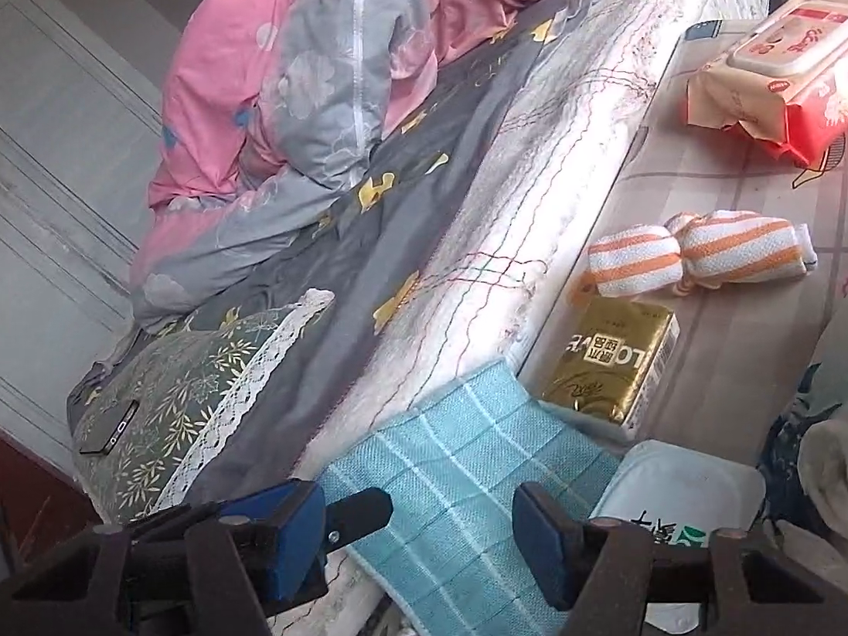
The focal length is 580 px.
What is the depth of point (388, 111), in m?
0.884
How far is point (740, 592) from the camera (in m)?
0.065
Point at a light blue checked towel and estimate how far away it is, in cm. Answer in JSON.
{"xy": [451, 461], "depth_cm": 30.5}
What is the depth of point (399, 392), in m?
0.343
